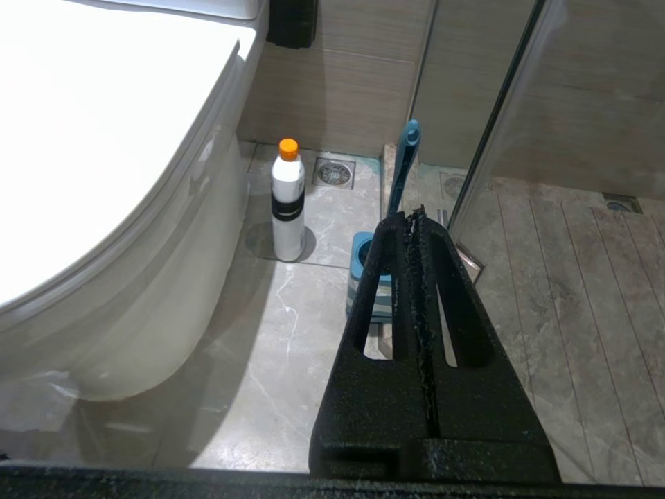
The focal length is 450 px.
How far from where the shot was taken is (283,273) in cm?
91.9

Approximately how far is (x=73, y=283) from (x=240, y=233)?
21.96 inches

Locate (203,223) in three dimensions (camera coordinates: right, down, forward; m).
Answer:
(-0.219, -0.044, 0.774)

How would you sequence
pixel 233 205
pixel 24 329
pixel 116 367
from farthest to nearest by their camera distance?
1. pixel 233 205
2. pixel 116 367
3. pixel 24 329

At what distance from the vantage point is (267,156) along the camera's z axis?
1.12m

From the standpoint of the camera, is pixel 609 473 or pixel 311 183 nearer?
pixel 609 473

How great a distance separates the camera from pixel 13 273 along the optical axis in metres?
0.38

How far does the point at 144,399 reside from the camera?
74.3cm

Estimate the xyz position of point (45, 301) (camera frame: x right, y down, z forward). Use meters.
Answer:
(-0.249, 0.045, 0.401)

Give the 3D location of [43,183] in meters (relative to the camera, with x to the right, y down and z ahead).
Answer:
(-0.270, -0.062, 0.432)

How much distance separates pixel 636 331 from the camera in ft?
2.74

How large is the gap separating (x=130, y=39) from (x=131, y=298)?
1.226 ft

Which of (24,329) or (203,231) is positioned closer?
(24,329)

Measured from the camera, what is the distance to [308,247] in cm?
97.2

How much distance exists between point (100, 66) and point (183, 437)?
21.68 inches

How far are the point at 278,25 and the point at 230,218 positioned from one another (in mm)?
396

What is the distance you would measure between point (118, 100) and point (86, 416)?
1.623 feet

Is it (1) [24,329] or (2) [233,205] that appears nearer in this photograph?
(1) [24,329]

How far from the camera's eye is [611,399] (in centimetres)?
74.6

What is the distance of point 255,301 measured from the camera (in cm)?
87.3

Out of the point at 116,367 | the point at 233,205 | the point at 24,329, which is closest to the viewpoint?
the point at 24,329

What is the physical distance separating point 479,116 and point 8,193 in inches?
35.56

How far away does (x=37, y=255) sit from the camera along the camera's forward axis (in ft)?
1.28
